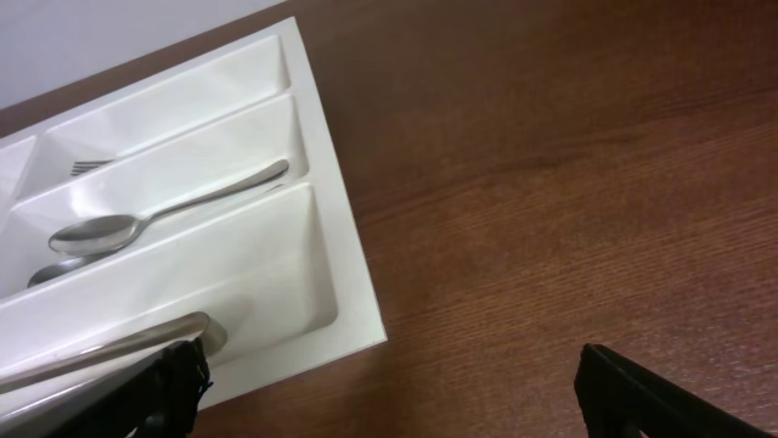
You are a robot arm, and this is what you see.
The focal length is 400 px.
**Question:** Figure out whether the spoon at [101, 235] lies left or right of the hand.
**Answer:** Left

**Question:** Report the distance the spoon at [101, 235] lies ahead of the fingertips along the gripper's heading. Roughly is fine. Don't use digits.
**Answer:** Twenty centimetres

